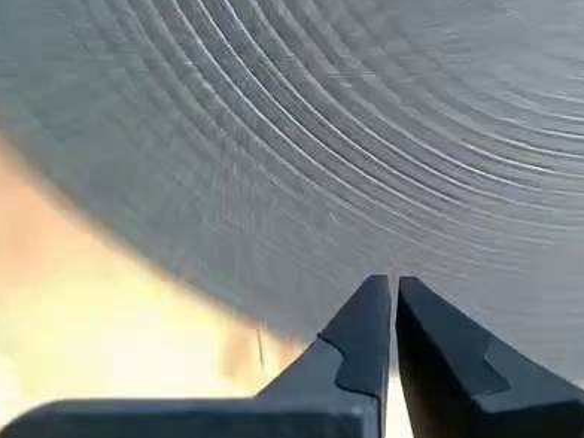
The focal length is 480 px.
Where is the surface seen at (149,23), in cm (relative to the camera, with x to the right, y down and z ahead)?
(-3.6, -5.0, 12.7)

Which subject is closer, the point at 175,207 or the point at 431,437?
the point at 431,437

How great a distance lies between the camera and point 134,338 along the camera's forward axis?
0.178m

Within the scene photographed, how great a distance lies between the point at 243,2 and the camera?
0.124 m

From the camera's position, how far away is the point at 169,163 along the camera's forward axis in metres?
0.142

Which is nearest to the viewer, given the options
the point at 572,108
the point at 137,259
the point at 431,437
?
the point at 431,437

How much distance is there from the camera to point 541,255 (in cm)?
15.1

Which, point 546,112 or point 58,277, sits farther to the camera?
point 58,277

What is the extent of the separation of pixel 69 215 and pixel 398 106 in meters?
0.104

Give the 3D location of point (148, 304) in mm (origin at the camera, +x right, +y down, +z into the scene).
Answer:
(-48, 29, 171)

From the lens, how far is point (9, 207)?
0.514 feet

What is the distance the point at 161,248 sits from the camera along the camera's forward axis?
15.5cm

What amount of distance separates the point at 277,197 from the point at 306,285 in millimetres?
32

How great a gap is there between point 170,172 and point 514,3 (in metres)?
0.106

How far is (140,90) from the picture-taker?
134mm

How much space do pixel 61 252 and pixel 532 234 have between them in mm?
151

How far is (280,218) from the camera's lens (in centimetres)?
14.8

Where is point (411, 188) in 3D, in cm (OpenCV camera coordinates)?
(3.7, -0.9, 14.3)

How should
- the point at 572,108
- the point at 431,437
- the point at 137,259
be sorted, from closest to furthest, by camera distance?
the point at 431,437, the point at 572,108, the point at 137,259

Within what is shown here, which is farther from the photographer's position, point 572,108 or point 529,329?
point 529,329

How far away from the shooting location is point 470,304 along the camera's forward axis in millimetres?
159

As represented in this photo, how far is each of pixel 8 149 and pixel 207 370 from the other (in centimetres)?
9.7

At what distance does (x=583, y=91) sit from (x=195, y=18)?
0.358 feet
